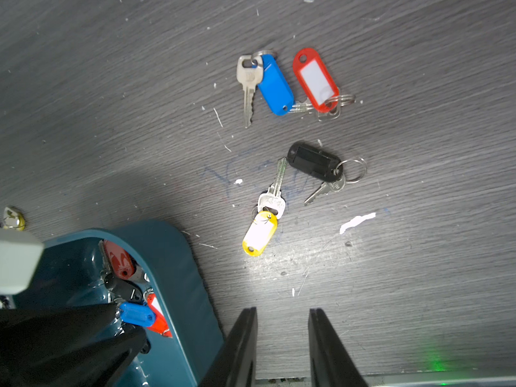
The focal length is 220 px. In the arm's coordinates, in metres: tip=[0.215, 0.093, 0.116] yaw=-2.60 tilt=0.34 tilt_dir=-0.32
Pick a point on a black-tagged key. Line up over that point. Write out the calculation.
Black-tagged key: pixel (312, 160)
Going straight down, the gripper lands at: (316, 228)
Offset right in the picture ≈ -0.006 m
Offset up in the picture ≈ 0.058 m
Picture right, in the arm's axes = (cos(yaw), sin(yaw)) = (cos(-2.60), sin(-2.60)) = (-0.857, -0.516)
Picture up, in the arm's axes = (-sin(yaw), cos(yaw)) = (0.516, -0.857)
Move = offset right × picture right + offset up × picture up = -0.006 × (-0.857, -0.516) + 0.058 × (0.516, -0.857) = (0.035, -0.047) m
Target = tip + move = (0.215, 0.093) + (0.035, -0.047) = (0.250, 0.046) m
Length of the move = √(0.035² + (-0.047)²) = 0.059 m
Lined up already (within 0.02 m)? 0.059 ≥ 0.02, so no
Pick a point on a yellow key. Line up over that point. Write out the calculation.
Yellow key: pixel (262, 229)
Going straight down, the gripper lands at: (316, 228)
Offset right in the picture ≈ -0.051 m
Offset up in the picture ≈ -0.003 m
Picture right, in the arm's axes = (cos(yaw), sin(yaw)) = (cos(-2.60), sin(-2.60)) = (-0.857, -0.516)
Picture up, in the arm's axes = (-sin(yaw), cos(yaw)) = (0.516, -0.857)
Move = offset right × picture right + offset up × picture up = -0.051 × (-0.857, -0.516) + (-0.003) × (0.516, -0.857) = (0.042, 0.029) m
Target = tip + move = (0.215, 0.093) + (0.042, 0.029) = (0.257, 0.122) m
Length of the move = √(0.042² + 0.029²) = 0.051 m
Lined up already (within 0.02 m)? 0.051 ≥ 0.02, so no
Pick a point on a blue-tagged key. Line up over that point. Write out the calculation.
Blue-tagged key: pixel (275, 89)
Going straight down, the gripper lands at: (316, 228)
Offset right in the picture ≈ -0.036 m
Offset up in the picture ≈ 0.110 m
Picture right, in the arm's axes = (cos(yaw), sin(yaw)) = (cos(-2.60), sin(-2.60)) = (-0.857, -0.516)
Picture up, in the arm's axes = (-sin(yaw), cos(yaw)) = (0.516, -0.857)
Move = offset right × picture right + offset up × picture up = -0.036 × (-0.857, -0.516) + 0.110 × (0.516, -0.857) = (0.088, -0.076) m
Target = tip + move = (0.215, 0.093) + (0.088, -0.076) = (0.303, 0.017) m
Length of the move = √(0.088² + (-0.076)²) = 0.116 m
Lined up already (within 0.02 m)? 0.116 ≥ 0.02, so no
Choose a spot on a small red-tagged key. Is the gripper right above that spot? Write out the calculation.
Small red-tagged key: pixel (316, 81)
Going straight down, the gripper lands at: (316, 228)
Offset right in the picture ≈ -0.004 m
Offset up in the picture ≈ 0.116 m
Picture right, in the arm's axes = (cos(yaw), sin(yaw)) = (cos(-2.60), sin(-2.60)) = (-0.857, -0.516)
Picture up, in the arm's axes = (-sin(yaw), cos(yaw)) = (0.516, -0.857)
Move = offset right × picture right + offset up × picture up = -0.004 × (-0.857, -0.516) + 0.116 × (0.516, -0.857) = (0.063, -0.097) m
Target = tip + move = (0.215, 0.093) + (0.063, -0.097) = (0.278, -0.004) m
Length of the move = √(0.063² + (-0.097)²) = 0.116 m
Lined up (within 0.02 m)? 0.116 ≥ 0.02, so no
